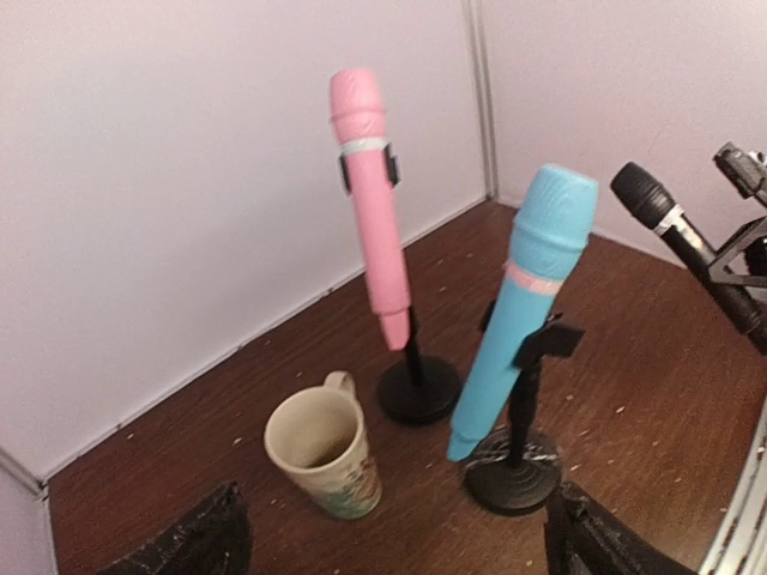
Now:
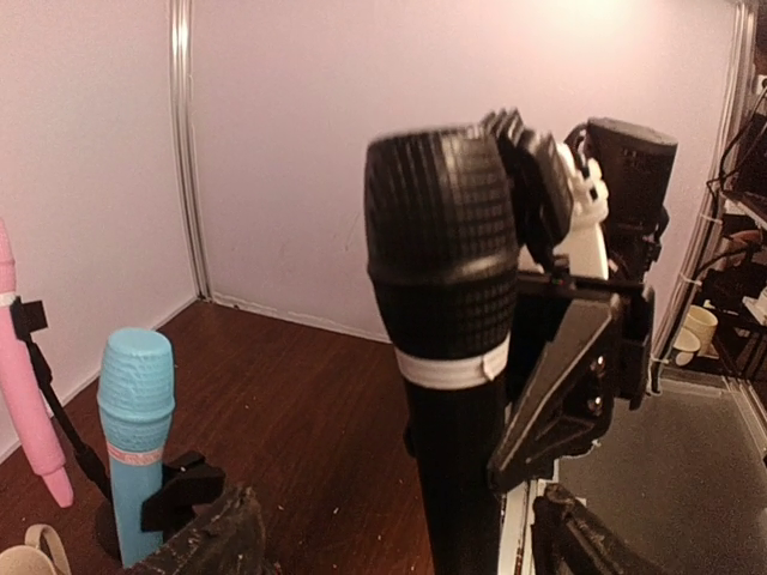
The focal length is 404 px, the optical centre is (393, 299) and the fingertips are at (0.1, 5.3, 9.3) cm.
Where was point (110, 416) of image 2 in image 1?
[534, 239]
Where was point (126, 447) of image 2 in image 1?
[539, 273]
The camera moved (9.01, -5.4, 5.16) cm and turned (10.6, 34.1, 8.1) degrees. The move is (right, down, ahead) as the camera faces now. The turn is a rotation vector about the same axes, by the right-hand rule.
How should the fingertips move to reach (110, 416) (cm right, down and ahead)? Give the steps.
In image 1: (534, 239)
Lens distortion: too large to triangulate
Estimated depth ~ 16.9 cm
Right of the camera ~ -14.7 cm
Down from the camera ~ 6.1 cm
From the fingertips = (right, down, depth) - fingertips = (-14.7, 6.1, 16.9) - (0.1, 5.3, 9.3) = (-14.8, 0.8, 7.6) cm
Is that point where the fingertips would close? no
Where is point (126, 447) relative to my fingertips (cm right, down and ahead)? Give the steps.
In image 1: (539, 273)
Lens distortion: too large to triangulate
Estimated depth ~ 17.5 cm
Right of the camera ~ -14.4 cm
Down from the camera ~ 8.0 cm
From the fingertips = (right, down, depth) - fingertips = (-14.4, 8.0, 17.5) - (0.1, 5.3, 9.3) = (-14.5, 2.7, 8.2) cm
Is that point where the fingertips would close? no
